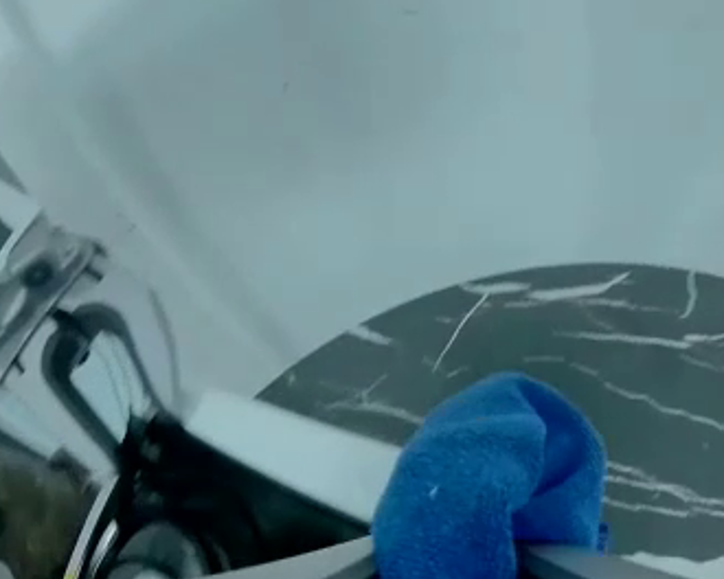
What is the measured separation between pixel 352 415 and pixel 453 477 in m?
0.187

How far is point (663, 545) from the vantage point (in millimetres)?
90

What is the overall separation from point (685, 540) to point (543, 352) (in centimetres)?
15.8

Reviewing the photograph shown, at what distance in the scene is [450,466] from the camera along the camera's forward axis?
7.5 cm

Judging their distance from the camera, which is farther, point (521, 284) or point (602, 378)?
point (521, 284)

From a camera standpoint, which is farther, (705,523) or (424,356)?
(424,356)

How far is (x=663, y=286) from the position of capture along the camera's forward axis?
20.9 cm

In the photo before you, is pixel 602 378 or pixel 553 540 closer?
pixel 553 540

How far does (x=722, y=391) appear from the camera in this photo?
0.127 meters

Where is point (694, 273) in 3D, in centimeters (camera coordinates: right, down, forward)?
(28.2, -3.3, 20.3)

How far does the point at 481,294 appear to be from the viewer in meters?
0.290

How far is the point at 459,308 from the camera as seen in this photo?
11.35 inches

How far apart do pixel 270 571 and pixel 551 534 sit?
0.081 m

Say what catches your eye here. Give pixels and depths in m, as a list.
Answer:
- crumpled blue cloth [470,481]: 0.071 m

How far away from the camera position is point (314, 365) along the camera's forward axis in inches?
12.40

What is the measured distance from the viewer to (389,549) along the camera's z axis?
0.069 meters

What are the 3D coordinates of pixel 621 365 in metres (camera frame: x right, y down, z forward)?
(0.177, 0.045, 0.179)

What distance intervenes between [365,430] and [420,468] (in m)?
0.166
